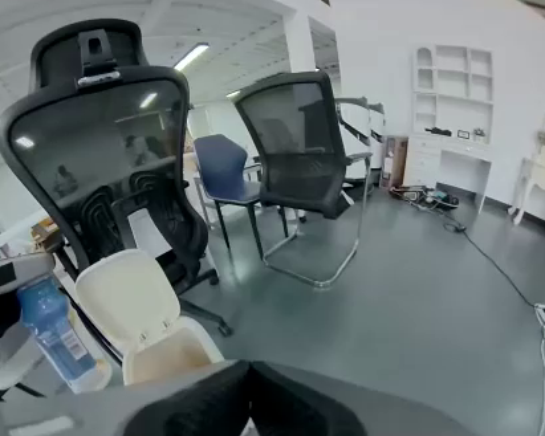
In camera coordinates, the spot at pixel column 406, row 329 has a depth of 726 millimetres.
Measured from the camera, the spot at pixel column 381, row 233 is 1526 millimetres away.
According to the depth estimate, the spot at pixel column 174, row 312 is 417 millimetres from the camera.
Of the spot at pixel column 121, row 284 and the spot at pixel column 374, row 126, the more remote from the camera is the spot at pixel column 374, row 126.
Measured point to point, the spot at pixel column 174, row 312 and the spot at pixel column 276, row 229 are 1387 millimetres apart.
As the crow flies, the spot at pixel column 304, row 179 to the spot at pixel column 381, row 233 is 941 millimetres.
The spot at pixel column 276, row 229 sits 1770 millimetres from the camera.
